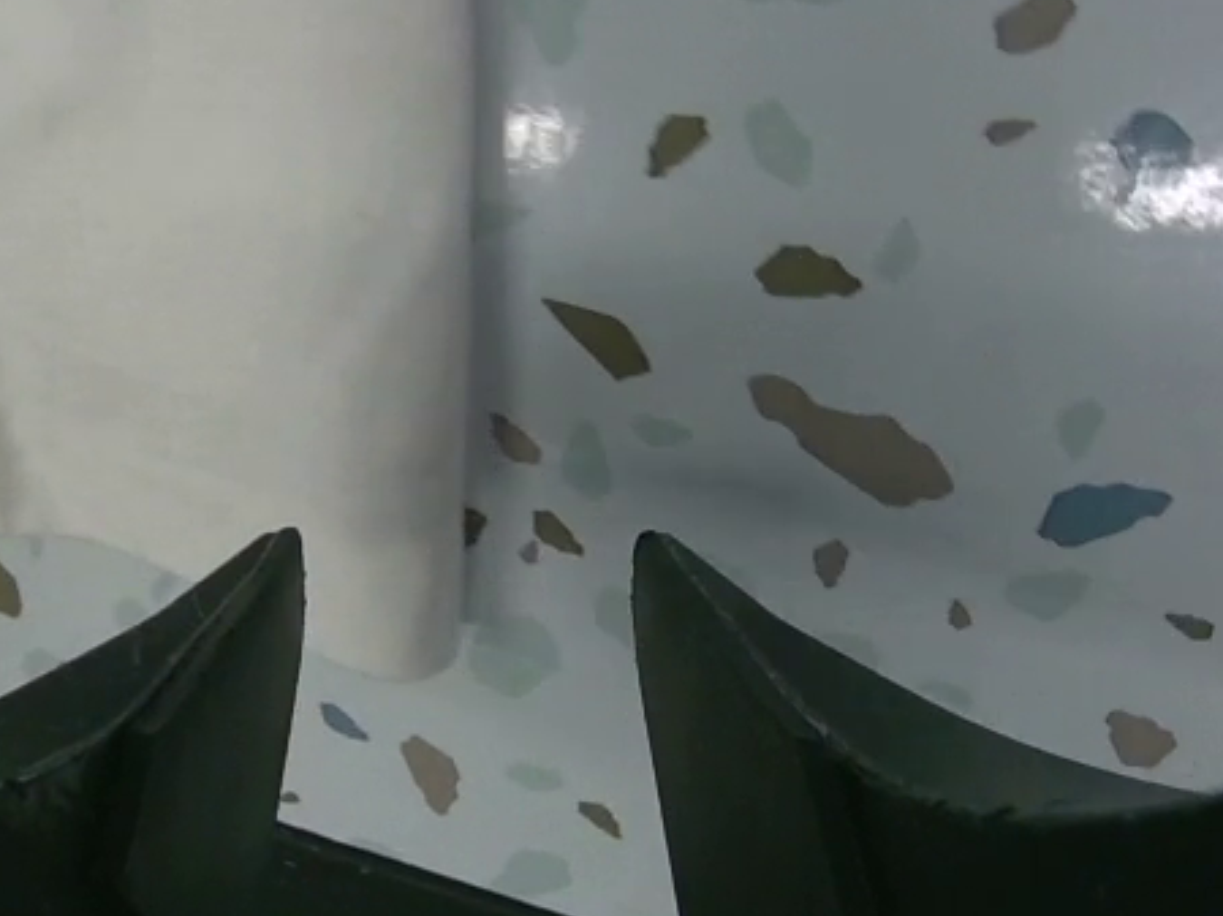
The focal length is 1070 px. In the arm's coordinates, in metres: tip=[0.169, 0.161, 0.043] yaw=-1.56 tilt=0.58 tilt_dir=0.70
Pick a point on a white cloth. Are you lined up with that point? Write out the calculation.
White cloth: at (28, 129)
Where the gripper would land: (539, 462)
Gap right in the image ≈ -0.090 m
Gap up in the image ≈ 0.048 m
Image right, in the arm's axes = (cos(yaw), sin(yaw)) = (cos(-1.56), sin(-1.56)) = (0.011, -1.000)
Image up, in the arm's axes = (-sin(yaw), cos(yaw)) = (1.000, 0.011)
Move = gap right * image right + gap up * image up = -0.090 * (0.011, -1.000) + 0.048 * (1.000, 0.011) = (0.047, 0.091) m
Target = tip + move = (0.169, 0.161) + (0.047, 0.091) = (0.216, 0.252) m
Length of the move = sqrt(0.047^2 + 0.091^2) = 0.102 m
Lined up (within 0.02 m)? 0.102 >= 0.02, so no
